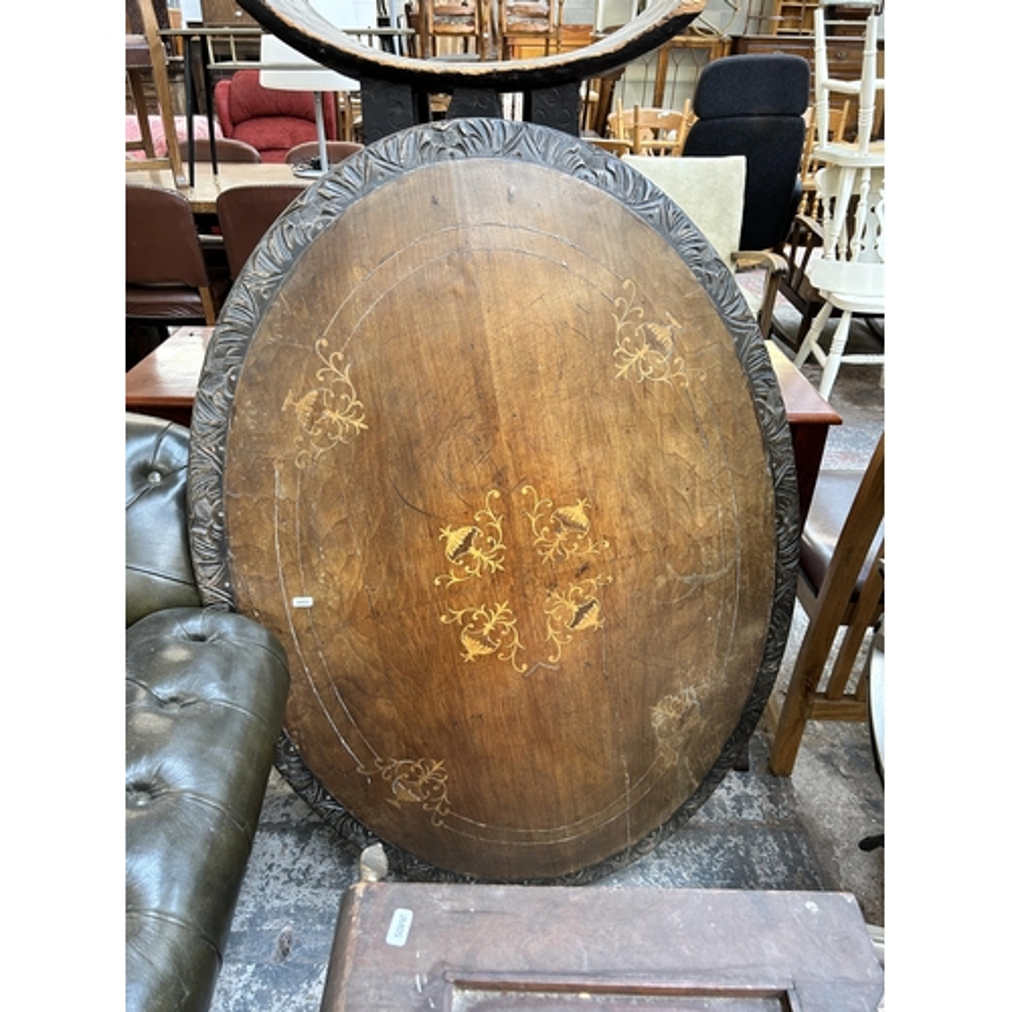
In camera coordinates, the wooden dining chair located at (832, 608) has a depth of 2.2 m.
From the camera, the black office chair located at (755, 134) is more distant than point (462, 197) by 2.8 m.
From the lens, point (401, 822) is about 2.1 m away.
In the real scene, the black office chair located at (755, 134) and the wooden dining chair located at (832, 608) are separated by 3.0 m, point to point.
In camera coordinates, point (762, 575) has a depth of 2.1 m.
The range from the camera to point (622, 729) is 2.0 m.
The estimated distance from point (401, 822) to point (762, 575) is 0.8 m.
